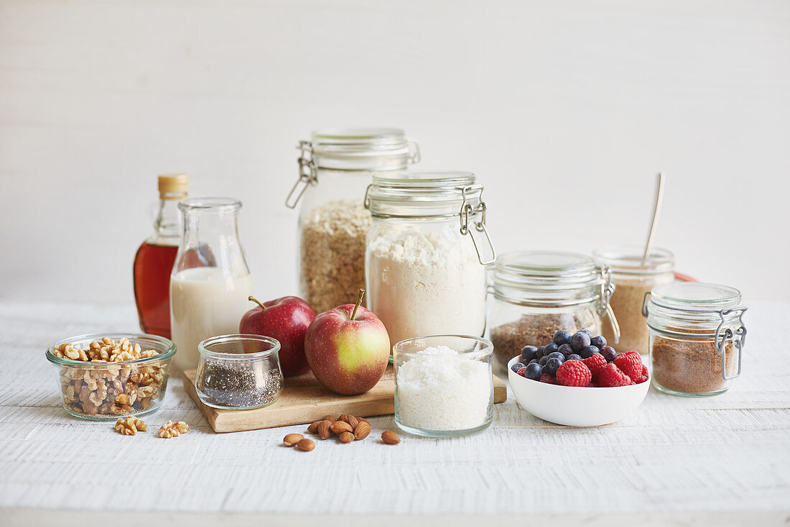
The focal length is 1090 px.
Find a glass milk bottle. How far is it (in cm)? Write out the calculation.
Pixel: (207, 277)
Opposite edges: (195, 367), (217, 198)
Apparent size = sqrt((217 - 195)^2 + (367 - 198)^2) = 170 px
Real size ≈ 16.1 cm
Distance from the camera = focal length * real size / apparent size = 1090 * 16.1 / 170 = 103.2 cm
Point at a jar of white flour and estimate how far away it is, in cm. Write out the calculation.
Pixel: (426, 254)
Opposite edges: (421, 173), (433, 333)
Apparent size = sqrt((433 - 421)^2 + (333 - 173)^2) = 160 px
Real size ≈ 14.8 cm
Distance from the camera = focal length * real size / apparent size = 1090 * 14.8 / 160 = 100.8 cm
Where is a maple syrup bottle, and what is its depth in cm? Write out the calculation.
Pixel: (159, 257)
Opposite edges: (148, 332), (173, 174)
Apparent size = sqrt((173 - 148)^2 + (332 - 174)^2) = 160 px
Real size ≈ 16.1 cm
Distance from the camera = focal length * real size / apparent size = 1090 * 16.1 / 160 = 109.7 cm
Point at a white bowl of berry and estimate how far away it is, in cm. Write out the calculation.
Pixel: (578, 379)
Opposite edges: (508, 377), (649, 385)
Apparent size = sqrt((649 - 508)^2 + (385 - 377)^2) = 141 px
Real size ≈ 11.7 cm
Distance from the camera = focal length * real size / apparent size = 1090 * 11.7 / 141 = 90.4 cm
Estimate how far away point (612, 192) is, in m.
1.310
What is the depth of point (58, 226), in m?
1.299
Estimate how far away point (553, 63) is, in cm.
126.7
